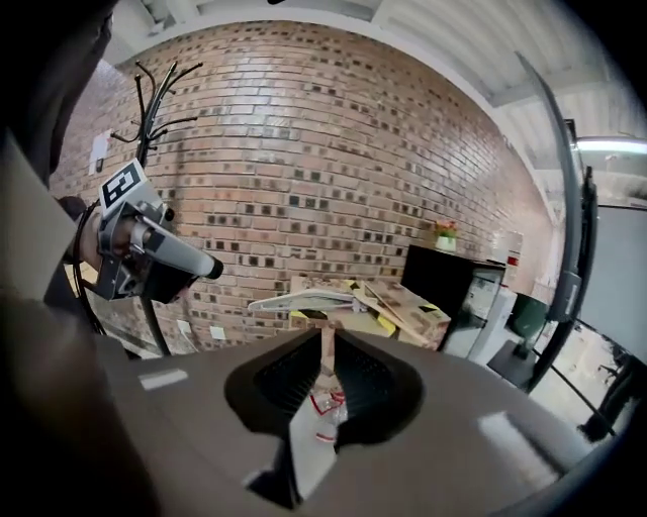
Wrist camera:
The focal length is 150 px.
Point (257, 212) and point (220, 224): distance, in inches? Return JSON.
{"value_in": 7.3}
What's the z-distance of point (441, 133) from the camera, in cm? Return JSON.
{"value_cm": 68.2}
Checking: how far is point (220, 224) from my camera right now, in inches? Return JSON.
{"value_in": 24.4}
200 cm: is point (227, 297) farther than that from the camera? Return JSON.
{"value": false}
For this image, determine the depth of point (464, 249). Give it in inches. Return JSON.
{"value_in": 36.1}
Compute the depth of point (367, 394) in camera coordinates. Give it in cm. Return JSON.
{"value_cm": 7.1}
